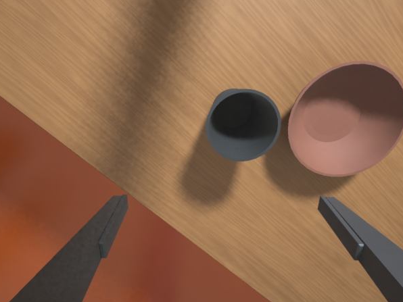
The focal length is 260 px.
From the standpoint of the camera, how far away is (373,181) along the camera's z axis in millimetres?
371

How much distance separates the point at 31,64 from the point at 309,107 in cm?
33.4

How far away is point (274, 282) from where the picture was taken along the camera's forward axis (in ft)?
1.431

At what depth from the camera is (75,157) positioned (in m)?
1.037

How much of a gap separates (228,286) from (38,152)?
105.4 cm

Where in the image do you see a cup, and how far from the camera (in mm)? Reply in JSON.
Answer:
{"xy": [243, 124], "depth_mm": 330}

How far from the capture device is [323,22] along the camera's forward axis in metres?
0.295

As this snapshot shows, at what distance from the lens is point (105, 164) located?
1.154 feet

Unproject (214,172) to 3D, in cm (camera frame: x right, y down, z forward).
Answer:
(1.7, 2.8, 36.0)

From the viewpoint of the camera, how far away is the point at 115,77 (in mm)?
311

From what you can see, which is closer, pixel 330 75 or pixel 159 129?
pixel 330 75

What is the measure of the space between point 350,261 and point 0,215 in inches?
51.54

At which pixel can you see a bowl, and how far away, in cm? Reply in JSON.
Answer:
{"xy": [348, 118], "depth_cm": 33.2}

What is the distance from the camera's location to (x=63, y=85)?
0.312 metres

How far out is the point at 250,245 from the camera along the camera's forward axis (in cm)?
40.7

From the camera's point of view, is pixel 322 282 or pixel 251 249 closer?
pixel 251 249

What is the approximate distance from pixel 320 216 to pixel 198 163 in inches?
7.77

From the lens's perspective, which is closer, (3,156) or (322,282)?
(322,282)

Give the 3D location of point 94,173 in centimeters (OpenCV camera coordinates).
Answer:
(-43.2, 9.3, 106.6)
